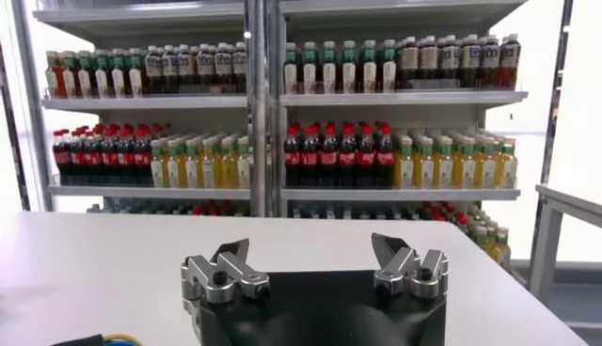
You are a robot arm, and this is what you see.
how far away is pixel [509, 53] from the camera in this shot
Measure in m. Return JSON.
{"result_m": 1.070}
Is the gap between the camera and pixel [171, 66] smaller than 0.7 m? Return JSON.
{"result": false}
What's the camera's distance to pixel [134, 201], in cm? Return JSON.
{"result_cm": 146.3}
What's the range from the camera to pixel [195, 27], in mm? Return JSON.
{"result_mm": 1311}
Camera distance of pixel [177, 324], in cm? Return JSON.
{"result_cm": 34.1}
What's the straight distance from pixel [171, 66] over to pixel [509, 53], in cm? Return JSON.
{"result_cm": 124.7}
